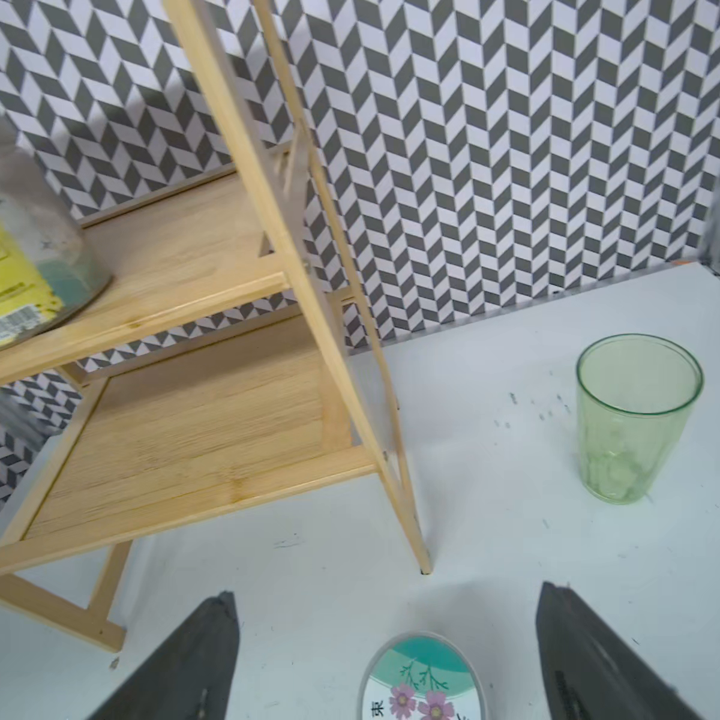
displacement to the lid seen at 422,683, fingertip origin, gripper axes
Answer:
right 0.035 m, down 0.185 m and forward 0.085 m
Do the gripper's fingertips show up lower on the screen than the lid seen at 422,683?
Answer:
no
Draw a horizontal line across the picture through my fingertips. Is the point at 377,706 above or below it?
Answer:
below
